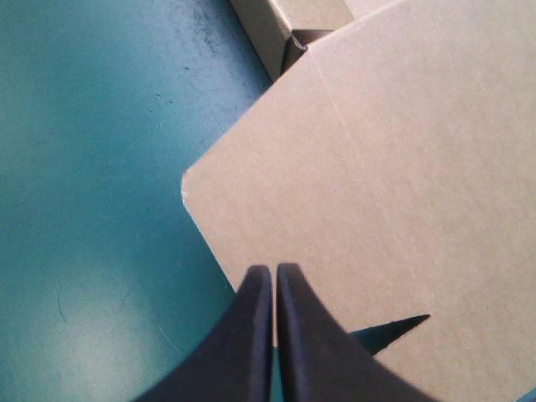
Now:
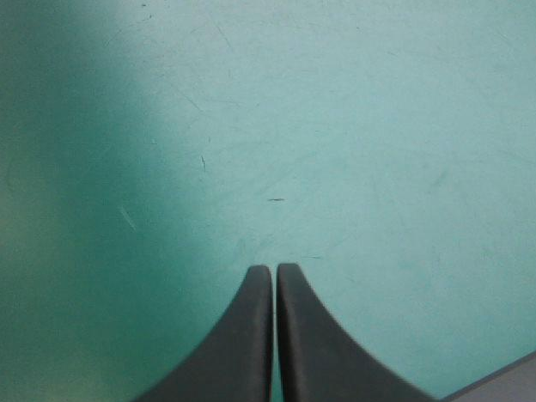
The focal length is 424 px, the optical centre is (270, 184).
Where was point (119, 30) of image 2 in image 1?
[131, 148]
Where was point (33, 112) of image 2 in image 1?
[69, 241]
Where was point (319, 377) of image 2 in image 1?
on the gripper
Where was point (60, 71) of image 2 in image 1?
[85, 197]
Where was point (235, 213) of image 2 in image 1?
hidden
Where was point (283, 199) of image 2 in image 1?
hidden
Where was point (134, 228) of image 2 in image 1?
[174, 341]
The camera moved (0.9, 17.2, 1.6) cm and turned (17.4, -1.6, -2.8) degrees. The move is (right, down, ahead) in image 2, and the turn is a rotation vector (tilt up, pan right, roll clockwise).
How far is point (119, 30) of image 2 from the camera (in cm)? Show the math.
Match in image 1: (131, 148)
Lens distortion: small
With the camera's turn undone = (131, 148) rotated by (-17.4, 1.6, 2.8) degrees = (140, 271)
Disparity in y = 271 - 30 = 241 px
Pixels from centre = 271 - 184 = 87 px
Depth = (focal length * move down - pixels from centre * move ahead) / disparity = (424 * 17.2 - 87 * 1.6) / 241 = (7292.8 - 139.2) / 241 = 7153.6 / 241 = 29.7 cm
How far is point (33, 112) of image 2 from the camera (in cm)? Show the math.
Match in image 1: (69, 241)
Lens distortion: small
With the camera's turn undone = (69, 241) rotated by (-17.4, 1.6, 2.8) degrees = (60, 369)
Disparity in y = 369 - 112 = 257 px
Pixels from centre = 369 - 184 = 185 px
Depth = (focal length * move down - pixels from centre * move ahead) / disparity = (424 * 17.2 - 185 * 1.6) / 257 = (7292.8 - 296) / 257 = 6996.8 / 257 = 27.2 cm
